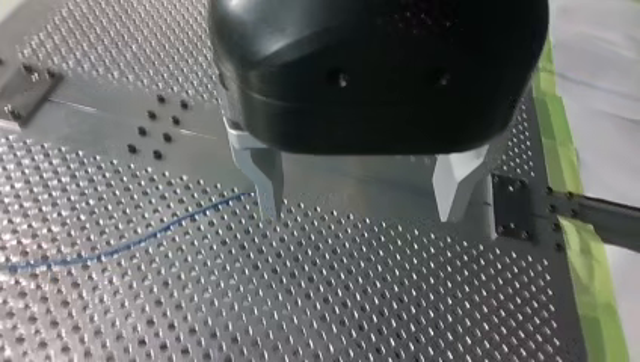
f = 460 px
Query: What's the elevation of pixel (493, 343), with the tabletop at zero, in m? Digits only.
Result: 0.000
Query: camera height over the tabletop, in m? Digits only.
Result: 0.438
